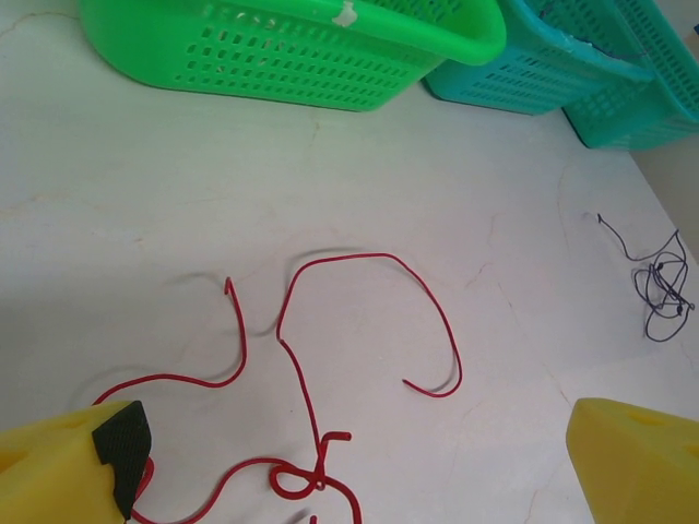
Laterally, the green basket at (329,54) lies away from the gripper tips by 1.4 centimetres left.
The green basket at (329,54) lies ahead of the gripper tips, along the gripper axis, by 18.3 centimetres.
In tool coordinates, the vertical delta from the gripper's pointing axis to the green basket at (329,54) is 7.3 centimetres up.
